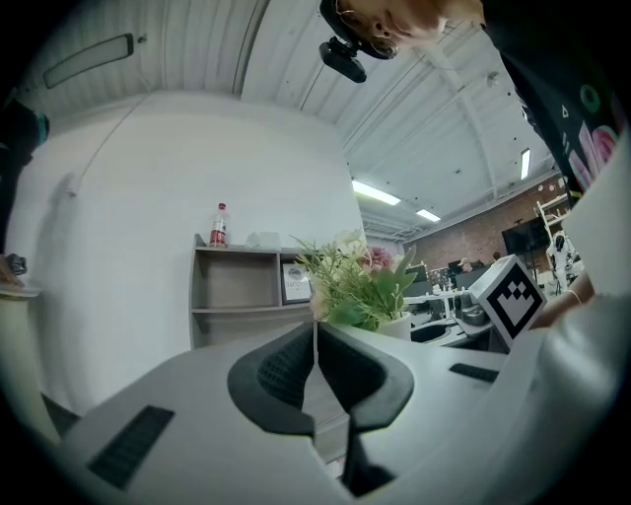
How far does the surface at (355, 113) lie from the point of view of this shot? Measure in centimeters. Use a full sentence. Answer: In camera coordinates, the surface at (355, 113) has a depth of 52.9 centimeters.
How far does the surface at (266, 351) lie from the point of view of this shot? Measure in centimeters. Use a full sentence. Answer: In camera coordinates, the surface at (266, 351) has a depth of 6.3 centimeters.
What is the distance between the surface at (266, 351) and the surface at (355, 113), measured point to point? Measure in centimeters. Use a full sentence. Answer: The segment joining the surface at (266, 351) and the surface at (355, 113) has a length of 84.6 centimeters.
